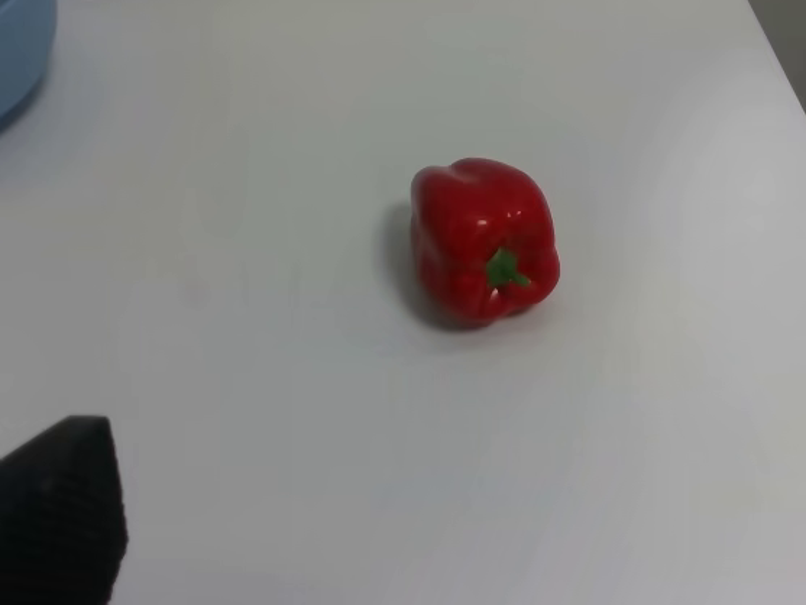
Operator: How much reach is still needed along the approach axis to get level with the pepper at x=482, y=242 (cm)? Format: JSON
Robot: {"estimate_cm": 29.3}
